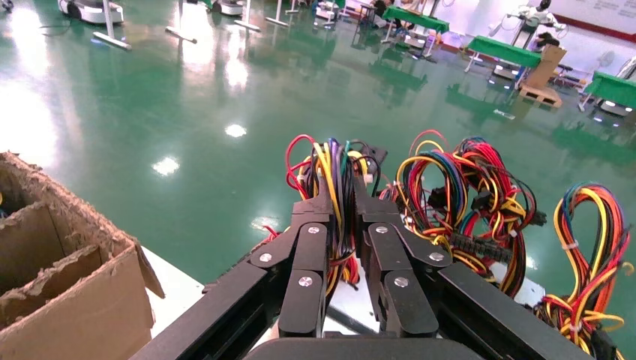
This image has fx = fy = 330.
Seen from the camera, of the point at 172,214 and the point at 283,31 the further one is the point at 283,31.
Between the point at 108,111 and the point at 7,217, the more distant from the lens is the point at 108,111.
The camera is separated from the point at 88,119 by 214 centimeters.
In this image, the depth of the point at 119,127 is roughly 212 centimeters.
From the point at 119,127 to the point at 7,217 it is 204 centimeters.
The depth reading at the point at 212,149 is 210 centimeters.
